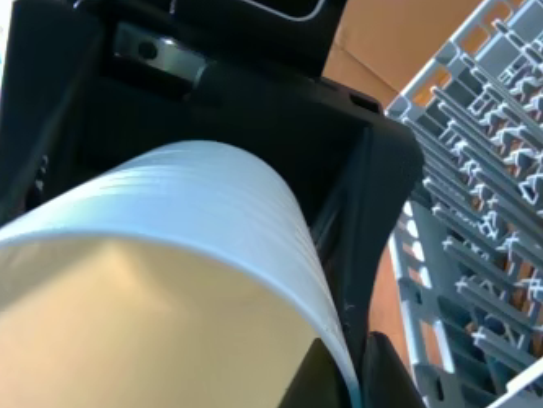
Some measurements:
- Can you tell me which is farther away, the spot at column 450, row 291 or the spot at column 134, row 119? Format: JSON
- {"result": "spot at column 450, row 291"}
